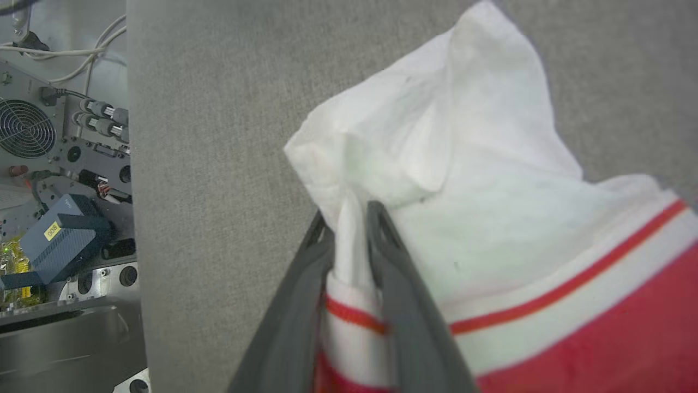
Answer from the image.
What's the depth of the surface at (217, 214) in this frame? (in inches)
5.2 in
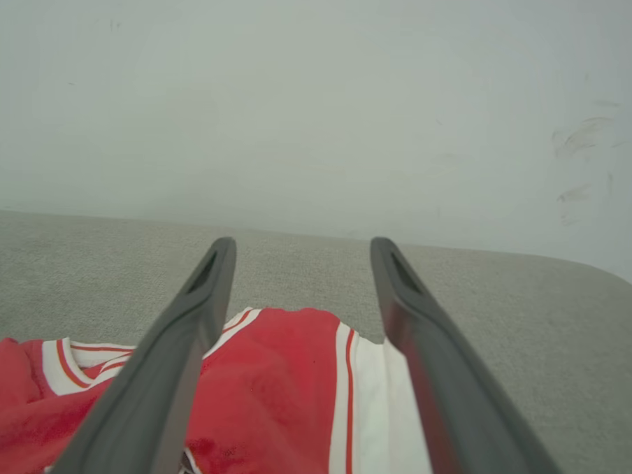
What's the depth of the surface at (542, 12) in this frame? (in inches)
18.0 in
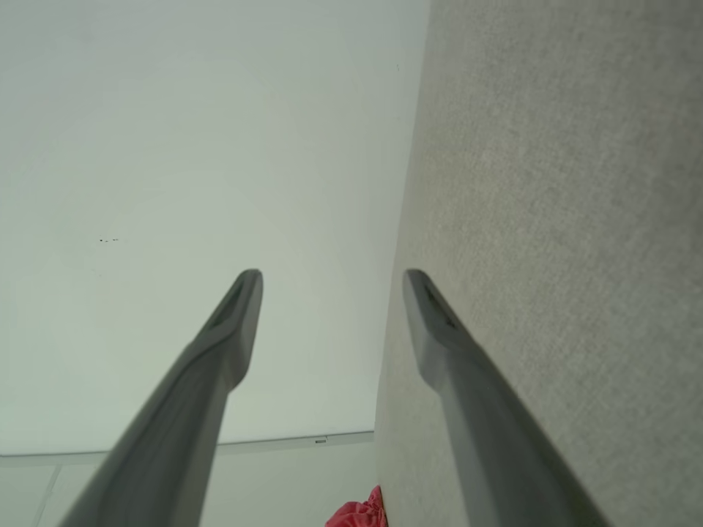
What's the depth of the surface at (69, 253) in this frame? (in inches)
25.4 in
